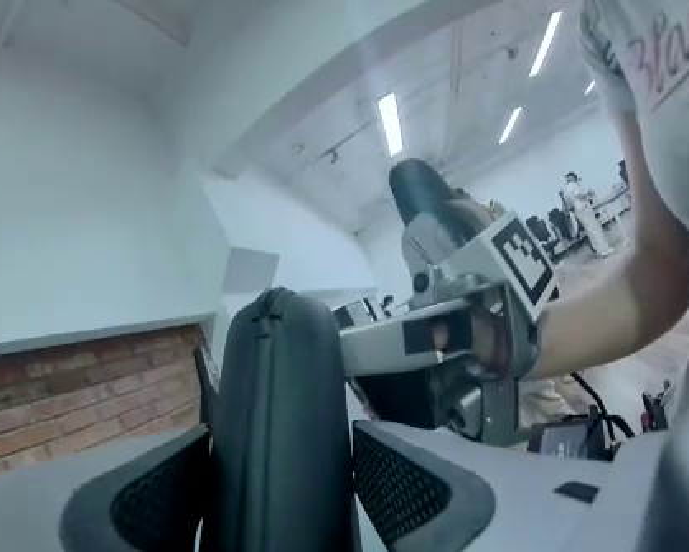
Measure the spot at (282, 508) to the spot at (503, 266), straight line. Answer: approx. 165mm
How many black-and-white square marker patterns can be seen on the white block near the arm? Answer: There is one black-and-white marker clearly visible.
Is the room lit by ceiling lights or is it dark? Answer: The room is brightly lit by long white strip lights on the ceiling.
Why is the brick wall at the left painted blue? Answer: It isn't blue; the bricks are reddish-brown.
